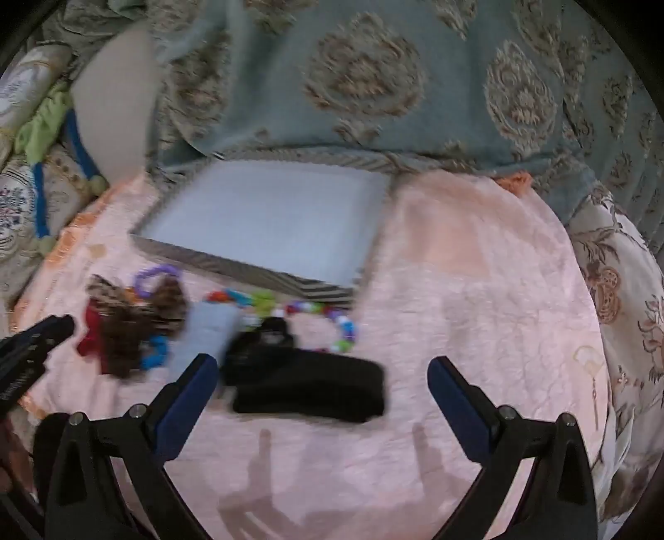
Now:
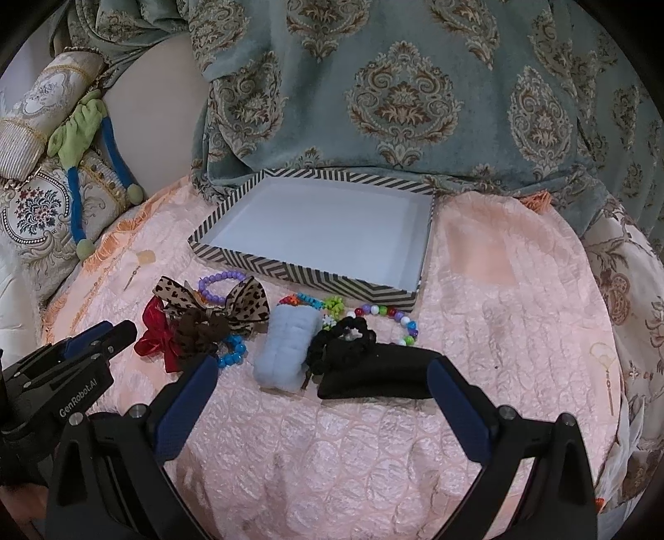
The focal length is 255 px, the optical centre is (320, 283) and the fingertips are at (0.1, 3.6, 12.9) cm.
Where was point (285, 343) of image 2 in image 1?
[195, 347]
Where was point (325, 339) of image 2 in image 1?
[242, 343]
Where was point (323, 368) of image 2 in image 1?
[235, 378]
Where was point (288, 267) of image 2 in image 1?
[216, 259]
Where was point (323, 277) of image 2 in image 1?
[250, 271]
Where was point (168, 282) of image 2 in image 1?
[99, 280]
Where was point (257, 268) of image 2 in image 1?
[190, 261]
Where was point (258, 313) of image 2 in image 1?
[179, 311]
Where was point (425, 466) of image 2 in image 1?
[356, 498]
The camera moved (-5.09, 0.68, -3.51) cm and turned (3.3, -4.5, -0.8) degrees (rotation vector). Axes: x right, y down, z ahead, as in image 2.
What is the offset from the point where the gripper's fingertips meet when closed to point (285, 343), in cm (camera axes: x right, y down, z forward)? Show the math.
In image 1: (195, 347)
Lens distortion: too large to triangulate
Depth by eye ≈ 21.2 cm
Right of the camera = (x - centre x) × depth / focal length = (285 - 320) × 21.2 / 255 = -2.9 cm
Down from the camera = (y - centre y) × depth / focal length = (343 - 283) × 21.2 / 255 = 5.0 cm
From the fingertips = (right, down, depth) - fingertips = (-2.9, 5.0, 21.2) - (0.1, 3.6, 12.9) = (-3.0, 1.4, 8.3) cm
If I closed now, would that point be between the fingertips? no
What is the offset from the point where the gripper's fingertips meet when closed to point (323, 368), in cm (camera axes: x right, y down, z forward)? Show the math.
In image 1: (235, 378)
Lens distortion: too large to triangulate
Depth by eye ≈ 19.9 cm
Right of the camera ≈ 0.2 cm
Down from the camera ≈ 6.8 cm
From the fingertips = (right, down, depth) - fingertips = (0.2, 6.8, 19.9) - (0.1, 3.6, 12.9) = (0.1, 3.2, 7.0) cm
If I closed now, would that point be between the fingertips? no
